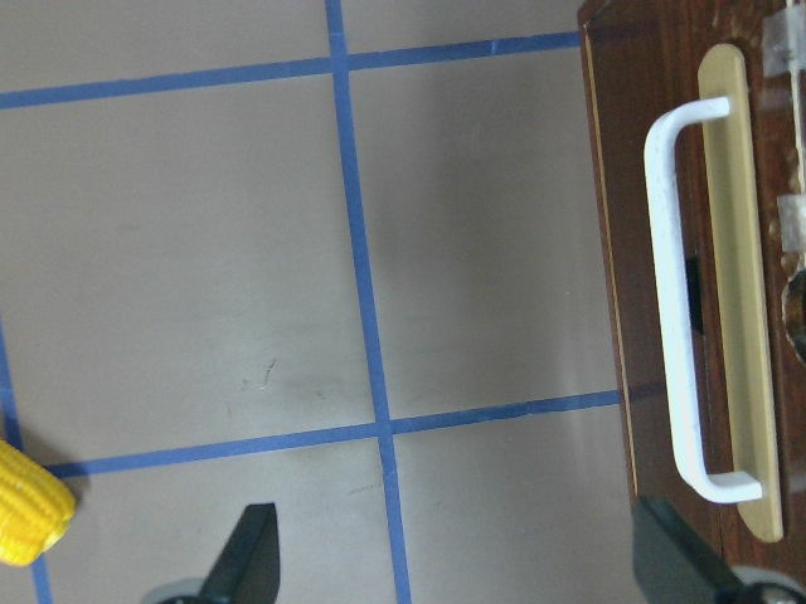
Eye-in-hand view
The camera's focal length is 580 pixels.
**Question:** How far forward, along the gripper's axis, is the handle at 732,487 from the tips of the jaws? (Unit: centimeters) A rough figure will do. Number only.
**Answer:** 8

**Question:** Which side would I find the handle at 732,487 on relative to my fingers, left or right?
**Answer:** right

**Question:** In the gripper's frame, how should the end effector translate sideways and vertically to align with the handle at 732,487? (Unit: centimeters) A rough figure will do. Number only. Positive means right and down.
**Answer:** 12, 3

